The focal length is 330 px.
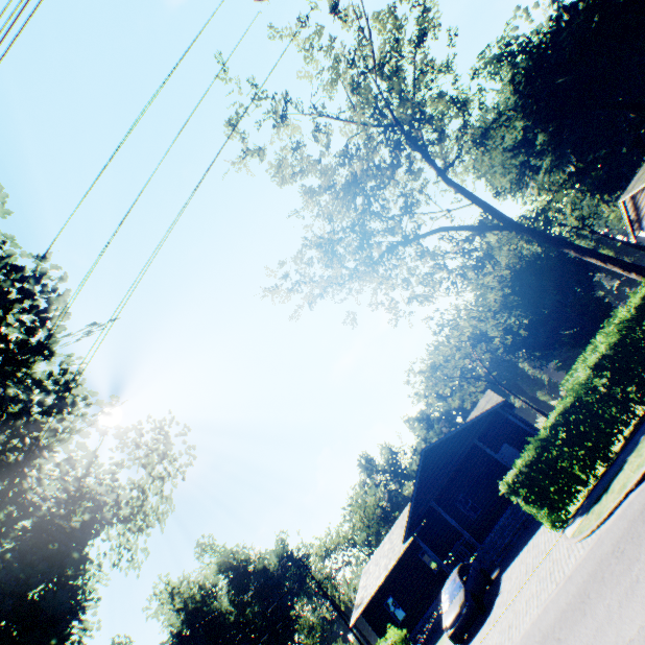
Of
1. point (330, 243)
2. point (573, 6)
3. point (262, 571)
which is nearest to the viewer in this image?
point (330, 243)

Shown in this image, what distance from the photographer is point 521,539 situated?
57.9 feet

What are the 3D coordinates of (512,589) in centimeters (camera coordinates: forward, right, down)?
(1291, 737, 1028)

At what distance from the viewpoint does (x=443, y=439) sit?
2239 centimetres

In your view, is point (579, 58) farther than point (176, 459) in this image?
Yes

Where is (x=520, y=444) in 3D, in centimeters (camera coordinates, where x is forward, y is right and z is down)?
(2421, 1440, 880)

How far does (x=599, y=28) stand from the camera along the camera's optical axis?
40.8 meters

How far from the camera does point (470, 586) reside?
15530 millimetres

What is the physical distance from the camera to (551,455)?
1230cm

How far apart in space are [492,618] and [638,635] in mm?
10530

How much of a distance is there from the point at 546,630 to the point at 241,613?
76840 millimetres

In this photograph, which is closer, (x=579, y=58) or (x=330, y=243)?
(x=330, y=243)

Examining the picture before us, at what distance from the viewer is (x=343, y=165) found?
18349mm

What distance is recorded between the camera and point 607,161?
53.3 m

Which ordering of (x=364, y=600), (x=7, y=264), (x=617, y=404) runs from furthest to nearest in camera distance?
(x=364, y=600), (x=617, y=404), (x=7, y=264)

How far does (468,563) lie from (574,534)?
9.83 metres

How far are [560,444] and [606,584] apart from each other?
21.4ft

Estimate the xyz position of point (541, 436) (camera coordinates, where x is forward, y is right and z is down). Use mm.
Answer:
(12680, 8340, 4335)

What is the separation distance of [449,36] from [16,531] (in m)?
24.7

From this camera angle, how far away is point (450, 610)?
1496 cm

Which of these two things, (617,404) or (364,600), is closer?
(617,404)

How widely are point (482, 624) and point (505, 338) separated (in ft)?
156

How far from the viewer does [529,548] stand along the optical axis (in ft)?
48.1
